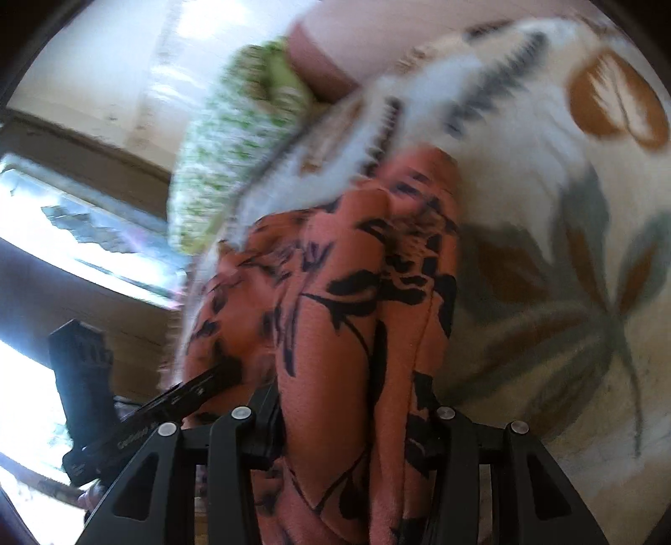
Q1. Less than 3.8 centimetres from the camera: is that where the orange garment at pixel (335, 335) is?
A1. no

